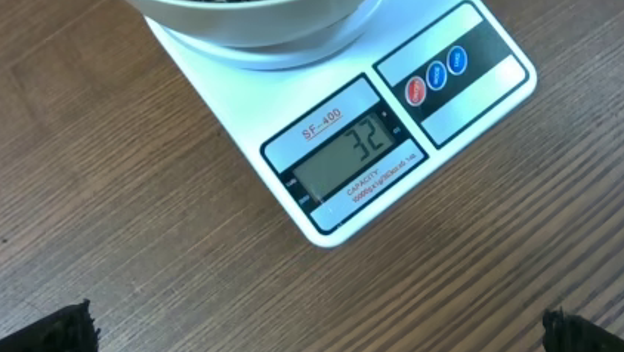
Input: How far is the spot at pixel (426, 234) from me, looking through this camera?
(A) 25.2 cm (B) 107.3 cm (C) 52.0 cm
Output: A
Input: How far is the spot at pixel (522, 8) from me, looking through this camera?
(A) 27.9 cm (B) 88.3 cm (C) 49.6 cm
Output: A
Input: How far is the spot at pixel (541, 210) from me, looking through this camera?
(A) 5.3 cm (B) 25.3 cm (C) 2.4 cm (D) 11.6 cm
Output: B
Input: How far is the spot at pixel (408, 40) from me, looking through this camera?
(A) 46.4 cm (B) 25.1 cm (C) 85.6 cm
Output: B
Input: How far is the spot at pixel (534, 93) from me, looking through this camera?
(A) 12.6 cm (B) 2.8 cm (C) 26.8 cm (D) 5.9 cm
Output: C
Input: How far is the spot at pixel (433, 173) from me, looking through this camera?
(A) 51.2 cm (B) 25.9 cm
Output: B
